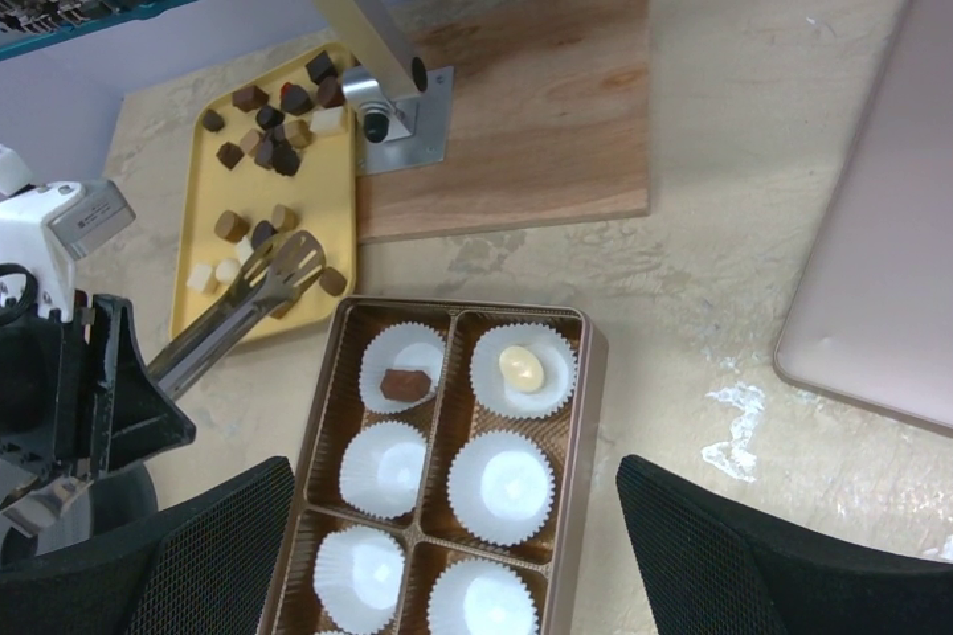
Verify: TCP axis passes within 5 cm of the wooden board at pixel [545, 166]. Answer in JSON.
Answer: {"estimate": false}
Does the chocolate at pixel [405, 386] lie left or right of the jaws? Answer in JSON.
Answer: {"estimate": "left"}
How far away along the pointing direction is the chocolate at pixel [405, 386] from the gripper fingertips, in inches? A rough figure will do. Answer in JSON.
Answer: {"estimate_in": 8}
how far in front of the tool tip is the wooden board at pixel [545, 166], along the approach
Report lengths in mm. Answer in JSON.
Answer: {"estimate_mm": 338}
